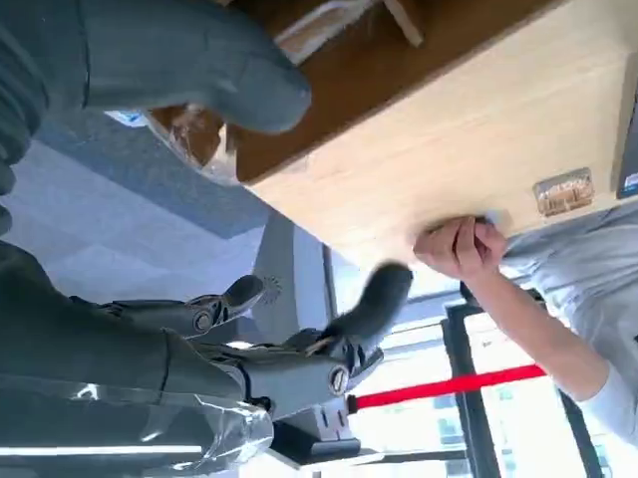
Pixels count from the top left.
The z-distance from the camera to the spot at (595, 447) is 282.9 centimeters.
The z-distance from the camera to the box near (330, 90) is 16.9 centimeters.
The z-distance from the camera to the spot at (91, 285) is 252.8 centimeters.
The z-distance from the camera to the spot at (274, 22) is 15.7 centimeters.
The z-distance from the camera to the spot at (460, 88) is 34.4 centimeters.
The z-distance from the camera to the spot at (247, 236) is 214.9 centimeters.
